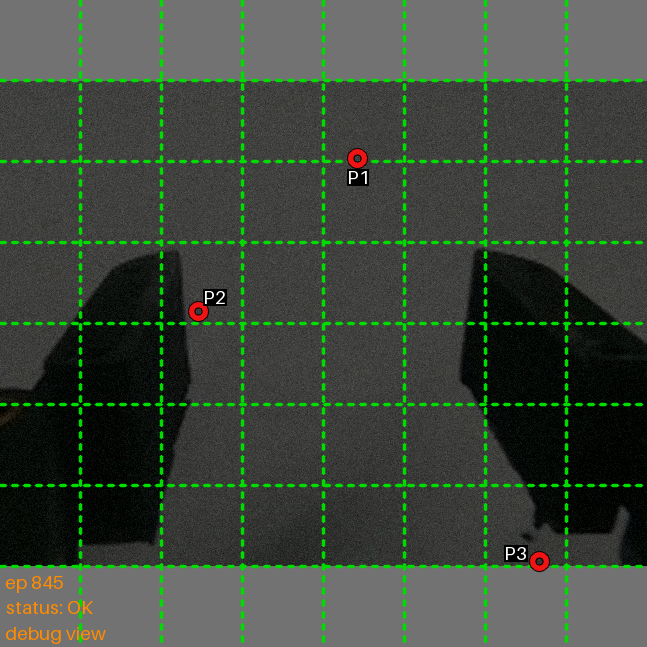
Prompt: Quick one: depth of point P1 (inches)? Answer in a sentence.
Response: Point P1 has a depth from the camera of 9.1 inches.

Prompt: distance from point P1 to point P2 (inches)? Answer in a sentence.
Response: The Euclidean distance from point P1 to point P2 measures 3.7 inches.

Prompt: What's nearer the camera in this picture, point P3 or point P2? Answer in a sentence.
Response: Of point P3 and point P2, the lower depth value goes to point P3.

